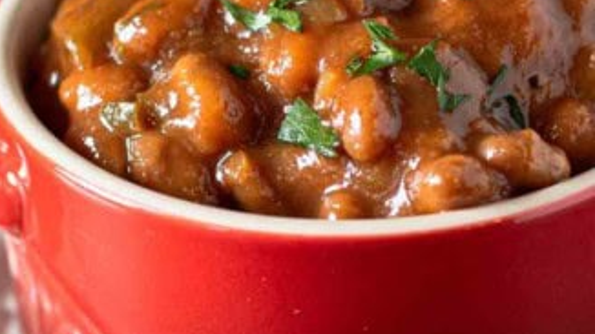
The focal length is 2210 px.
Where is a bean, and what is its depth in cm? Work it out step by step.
Location: (205, 104)
Edges: (172, 70), (241, 143)
Size in pixels = √((241 − 172)² + (143 − 70)²) = 100 px
Actual size ≈ 1.5 cm
Distance from the camera = focal length × actual size ÷ size in pixels = 2210 × 1.5 ÷ 100 = 33.1 cm
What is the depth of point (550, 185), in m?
0.321
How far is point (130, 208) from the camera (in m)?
0.321
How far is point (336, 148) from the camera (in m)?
0.324
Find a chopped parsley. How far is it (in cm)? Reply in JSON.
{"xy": [283, 0], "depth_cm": 33.9}
